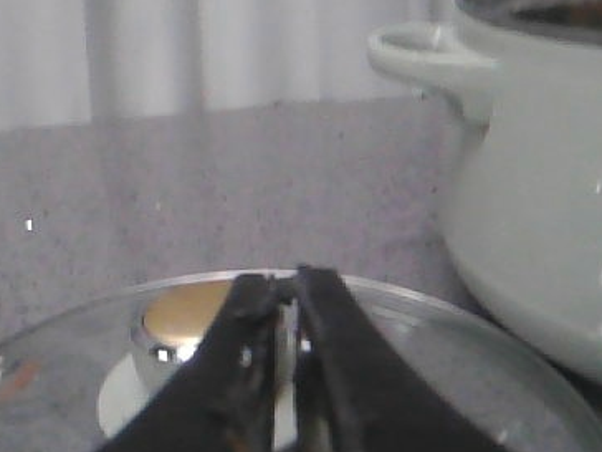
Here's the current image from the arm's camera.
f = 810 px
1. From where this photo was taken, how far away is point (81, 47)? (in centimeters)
64 centimeters
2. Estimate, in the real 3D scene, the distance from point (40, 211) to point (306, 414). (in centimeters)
44 centimeters
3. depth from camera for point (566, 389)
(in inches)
12 inches
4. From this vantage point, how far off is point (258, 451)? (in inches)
3 inches
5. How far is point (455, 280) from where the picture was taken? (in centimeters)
40 centimeters
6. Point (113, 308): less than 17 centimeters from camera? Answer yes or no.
No
